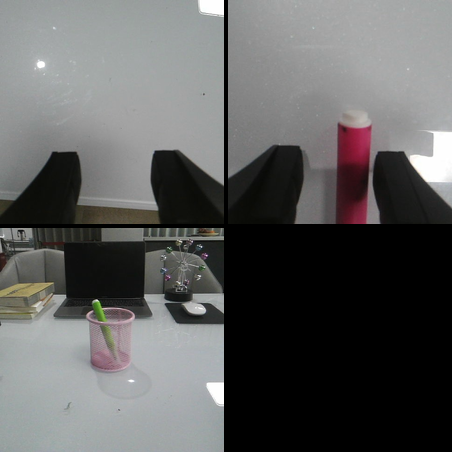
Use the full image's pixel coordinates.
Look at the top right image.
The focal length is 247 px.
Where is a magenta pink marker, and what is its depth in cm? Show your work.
Pixel: (354, 172)
Endpoints: (336, 176), (368, 176)
Size in pixels = 368 - 336 = 32 px
True size ≈ 1.5 cm
Depth = focal length × true size / size in pixels = 247 × 1.5 / 32 = 11.6 cm
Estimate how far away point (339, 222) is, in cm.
12.0
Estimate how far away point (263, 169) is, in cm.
9.2
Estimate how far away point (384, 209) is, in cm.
9.2
